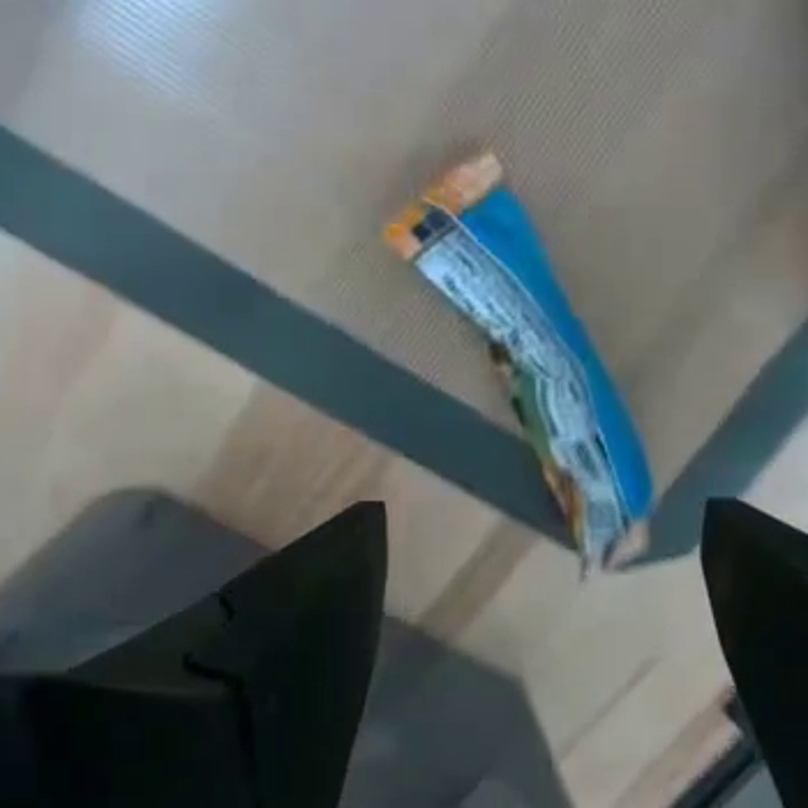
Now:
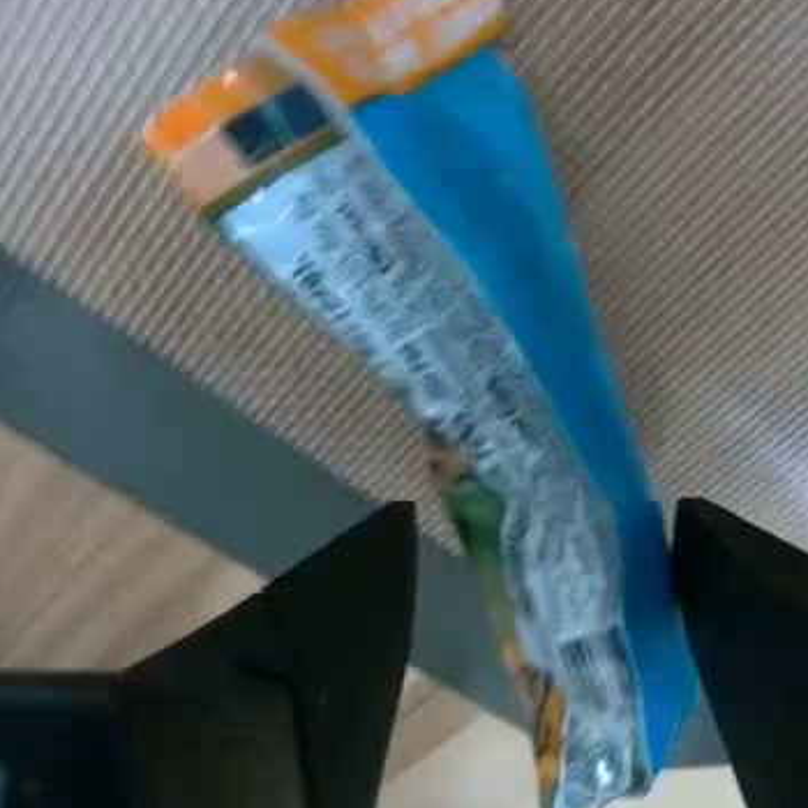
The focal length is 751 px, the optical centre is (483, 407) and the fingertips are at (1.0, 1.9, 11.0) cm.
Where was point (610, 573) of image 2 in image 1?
[588, 401]
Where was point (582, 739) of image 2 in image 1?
[592, 498]
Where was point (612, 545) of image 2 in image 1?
[584, 384]
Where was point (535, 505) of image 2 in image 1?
[549, 373]
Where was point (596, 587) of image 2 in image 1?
[583, 410]
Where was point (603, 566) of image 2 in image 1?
[584, 397]
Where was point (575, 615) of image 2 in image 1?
[575, 426]
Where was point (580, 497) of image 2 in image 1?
[568, 365]
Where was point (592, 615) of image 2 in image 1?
[583, 425]
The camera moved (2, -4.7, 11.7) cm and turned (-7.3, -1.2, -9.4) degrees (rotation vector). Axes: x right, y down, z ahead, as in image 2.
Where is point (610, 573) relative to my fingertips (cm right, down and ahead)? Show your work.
In image 1: (588, 401)
Lens distortion: small
Without the rotation = (588, 401) rotated by (7.3, 1.2, 9.4) degrees = (612, 324)
Shift in y = 324 - 573 = -249 px
Pixels from centre = 324 - 407 = -83 px
Depth = (focal length * move down - pixels from centre * move ahead) / shift = (751 * (-4.7) - (-83) * 11.7) / (-249) = (-3529.7 - (-971.1)) / (-249) = -2558.6 / (-249) = 10.3 cm
Right of the camera = (x - centre x) * depth / focal length = (610 - 483) * 10.3 / 751 = 1.7 cm
Down from the camera = (y - centre y) * depth / focal length = (573 - 407) * 10.3 / 751 = 2.3 cm
From the fingertips = (right, down, depth) - fingertips = (1.7, 2.3, 10.3) - (1.0, 1.9, 11.0) = (0.7, 0.4, -0.7) cm
Is that point where the fingertips would close? yes
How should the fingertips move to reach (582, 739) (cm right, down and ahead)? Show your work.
In image 1: (592, 498)
Lens distortion: small
Without the rotation = (592, 498) rotated by (7.3, 1.2, 9.4) degrees = (599, 420)
Shift in y = 420 - 739 = -319 px
Pixels from centre = 420 - 407 = 13 px
Depth = (focal length * move down - pixels from centre * move ahead) / shift = (751 * (-4.7) - 13 * 11.7) / (-319) = (-3529.7 - 152.1) / (-319) = -3681.8 / (-319) = 11.5 cm
Right of the camera = (x - centre x) * depth / focal length = (582 - 483) * 11.5 / 751 = 1.5 cm
Down from the camera = (y - centre y) * depth / focal length = (739 - 407) * 11.5 / 751 = 5.1 cm
From the fingertips = (right, down, depth) - fingertips = (1.5, 5.1, 11.5) - (1.0, 1.9, 11.0) = (0.5, 3.2, 0.5) cm
Is that point where the fingertips would close? no
